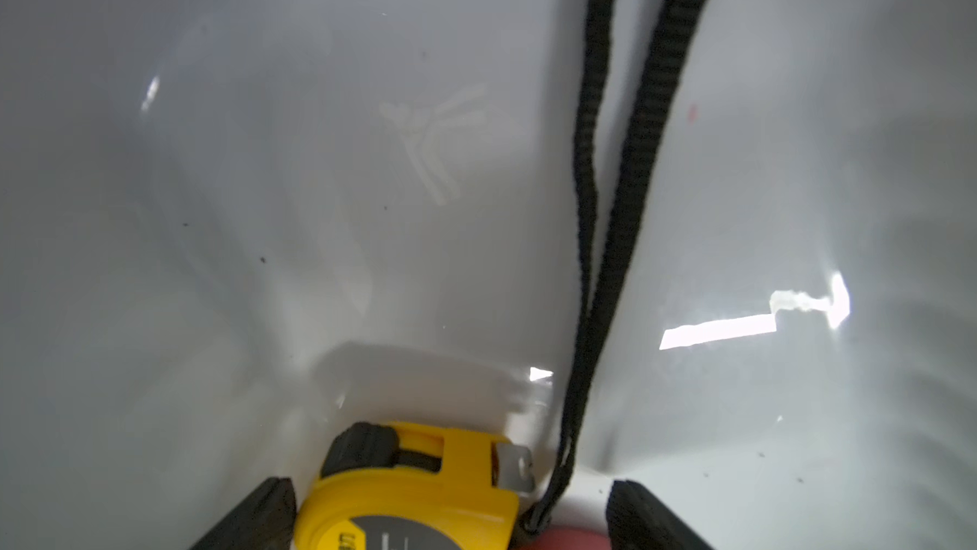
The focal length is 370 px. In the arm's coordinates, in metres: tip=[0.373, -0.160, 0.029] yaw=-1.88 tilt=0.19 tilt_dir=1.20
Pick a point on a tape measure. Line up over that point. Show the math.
Tape measure: pixel (408, 513)
Spot straight below the gripper: (452, 503)
Error right in the image ≈ -0.008 m
Error up in the image ≈ 0.010 m, ignoring height (the point only appears below the landing spot because of the viewpoint)
Image right, in the arm's axes = (cos(yaw), sin(yaw)) = (cos(-1.88), sin(-1.88)) = (-0.304, -0.953)
Image up, in the arm's axes = (-sin(yaw), cos(yaw)) = (0.953, -0.304)
Move = error right * image right + error up * image up = -0.008 * (-0.304, -0.953) + 0.010 * (0.953, -0.304) = (0.012, 0.005) m
New position = tip + move = (0.373, -0.160) + (0.012, 0.005) = (0.385, -0.155) m
Length of the move = sqrt(0.012^2 + 0.005^2) = 0.013 m
Lined up already (within 0.02 m)? 0.013 < 0.02, so yes
